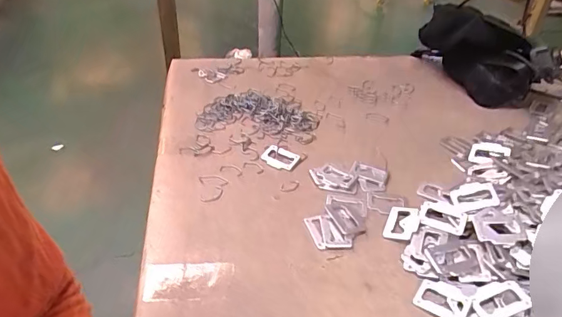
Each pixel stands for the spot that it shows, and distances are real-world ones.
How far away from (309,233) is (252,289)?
0.336ft

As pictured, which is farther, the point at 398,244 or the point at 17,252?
the point at 398,244

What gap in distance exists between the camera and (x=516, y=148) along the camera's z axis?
26.82 inches

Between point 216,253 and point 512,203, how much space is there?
37.0 cm

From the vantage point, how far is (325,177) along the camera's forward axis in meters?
0.58

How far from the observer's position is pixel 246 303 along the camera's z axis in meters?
0.43

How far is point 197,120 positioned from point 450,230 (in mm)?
415

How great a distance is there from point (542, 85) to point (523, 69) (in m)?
0.13

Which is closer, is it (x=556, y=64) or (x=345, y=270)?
(x=345, y=270)

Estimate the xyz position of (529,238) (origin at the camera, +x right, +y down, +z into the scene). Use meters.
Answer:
(0.278, 0.089, 0.478)

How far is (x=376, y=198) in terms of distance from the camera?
22.05 inches

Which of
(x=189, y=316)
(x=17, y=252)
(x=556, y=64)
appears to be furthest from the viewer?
(x=556, y=64)

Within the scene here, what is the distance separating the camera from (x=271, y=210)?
538 mm

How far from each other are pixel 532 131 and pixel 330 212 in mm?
448

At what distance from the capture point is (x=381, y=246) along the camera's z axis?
1.638ft

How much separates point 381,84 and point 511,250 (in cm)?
45.3

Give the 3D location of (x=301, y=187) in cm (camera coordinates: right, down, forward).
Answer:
(2.7, 3.9, 57.1)

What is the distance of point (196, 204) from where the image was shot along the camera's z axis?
0.54 meters

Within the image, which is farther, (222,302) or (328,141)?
(328,141)

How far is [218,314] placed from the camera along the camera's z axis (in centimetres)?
41.5

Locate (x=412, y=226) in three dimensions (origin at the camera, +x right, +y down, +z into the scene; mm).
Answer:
(158, 81, 513)

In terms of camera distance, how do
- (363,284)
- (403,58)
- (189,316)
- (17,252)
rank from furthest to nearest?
1. (403,58)
2. (363,284)
3. (189,316)
4. (17,252)

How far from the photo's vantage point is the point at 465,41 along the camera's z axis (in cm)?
81.4
